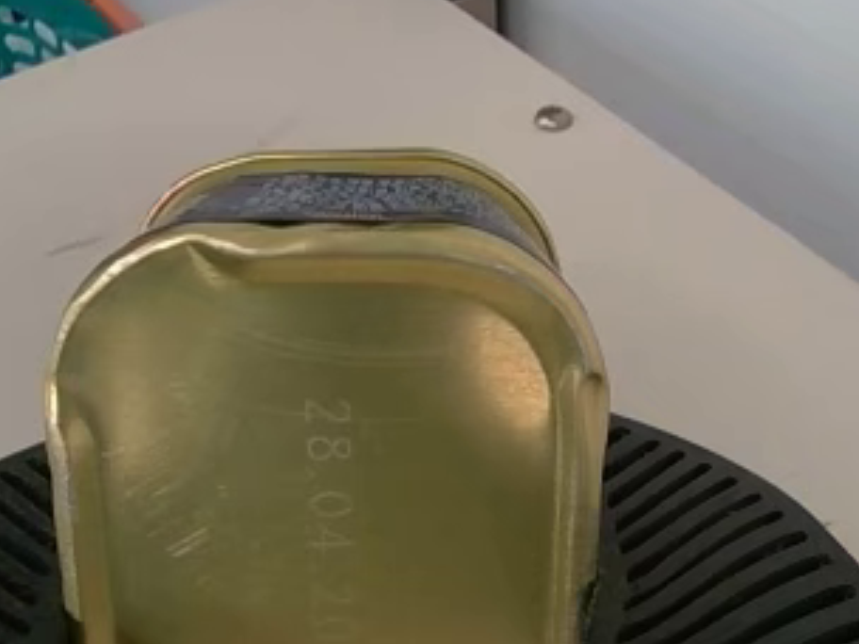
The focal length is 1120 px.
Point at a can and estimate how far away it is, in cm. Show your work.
Position in the image: (323, 391)
Opposite edges: (76, 624), (581, 612)
Size in pixels = √((581 − 76)² + (624 − 612)²) = 505 px
True size ≈ 4.3 cm
Depth = focal length × true size ÷ size in pixels = 1120 × 4.3 ÷ 505 = 9.5 cm
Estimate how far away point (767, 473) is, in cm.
28.9
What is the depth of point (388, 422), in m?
0.089
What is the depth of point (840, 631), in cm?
8.6
